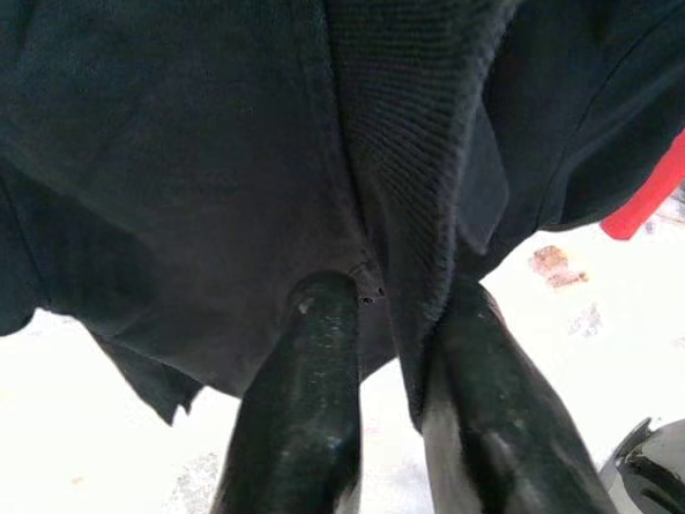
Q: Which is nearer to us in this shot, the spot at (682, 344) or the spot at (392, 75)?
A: The spot at (392, 75) is closest.
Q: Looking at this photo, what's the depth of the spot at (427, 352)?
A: 7.2cm, roughly.
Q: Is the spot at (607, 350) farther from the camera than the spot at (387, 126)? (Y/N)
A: Y
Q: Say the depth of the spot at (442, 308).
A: I'd estimate 7.0cm.
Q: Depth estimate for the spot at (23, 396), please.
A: 76.2cm, roughly.
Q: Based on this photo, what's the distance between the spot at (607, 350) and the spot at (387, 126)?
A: It comes to 98.0cm.
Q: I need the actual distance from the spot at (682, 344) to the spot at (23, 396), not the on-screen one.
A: Just about 120.4cm.
